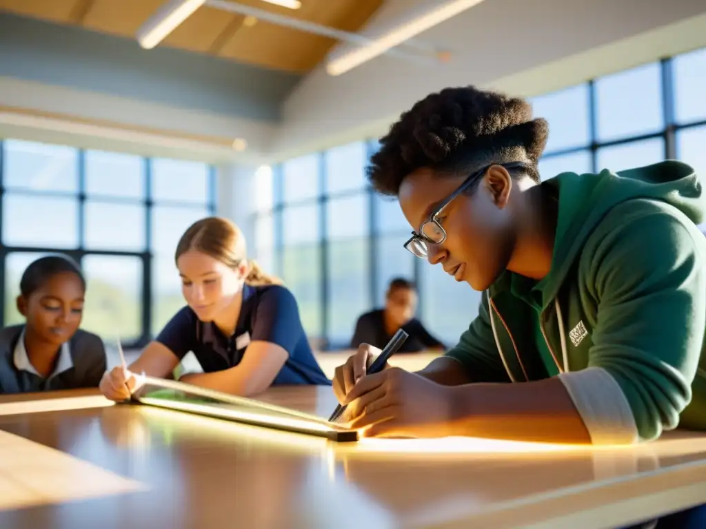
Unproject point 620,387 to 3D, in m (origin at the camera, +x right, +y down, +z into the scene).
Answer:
(0.31, 0.14, 0.82)

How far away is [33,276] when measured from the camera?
2.46m

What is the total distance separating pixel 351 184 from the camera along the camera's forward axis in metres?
9.46

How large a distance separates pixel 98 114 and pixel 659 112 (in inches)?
246

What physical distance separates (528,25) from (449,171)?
6034mm

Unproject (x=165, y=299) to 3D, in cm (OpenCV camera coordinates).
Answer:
(-267, 51, 998)

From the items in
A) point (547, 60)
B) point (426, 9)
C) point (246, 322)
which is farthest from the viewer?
point (547, 60)

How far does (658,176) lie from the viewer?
43.5 inches

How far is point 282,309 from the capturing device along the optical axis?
2.05m

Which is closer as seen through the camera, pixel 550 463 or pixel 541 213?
pixel 550 463

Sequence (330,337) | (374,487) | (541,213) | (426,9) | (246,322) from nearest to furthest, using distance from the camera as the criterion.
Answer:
(374,487), (541,213), (246,322), (426,9), (330,337)

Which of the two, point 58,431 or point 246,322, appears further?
point 246,322

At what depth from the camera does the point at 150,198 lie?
9969 millimetres

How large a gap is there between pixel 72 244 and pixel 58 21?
300 centimetres

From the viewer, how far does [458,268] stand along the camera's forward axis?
1.10m

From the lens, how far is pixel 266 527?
0.55m

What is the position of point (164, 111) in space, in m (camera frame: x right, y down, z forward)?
(-2.43, -1.97, 9.02)

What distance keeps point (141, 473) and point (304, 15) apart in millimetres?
7322

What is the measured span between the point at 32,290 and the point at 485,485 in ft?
7.16

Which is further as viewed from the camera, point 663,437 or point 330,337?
point 330,337

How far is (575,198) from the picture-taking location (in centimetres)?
105

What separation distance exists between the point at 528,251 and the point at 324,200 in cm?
878

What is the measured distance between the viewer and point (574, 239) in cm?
101
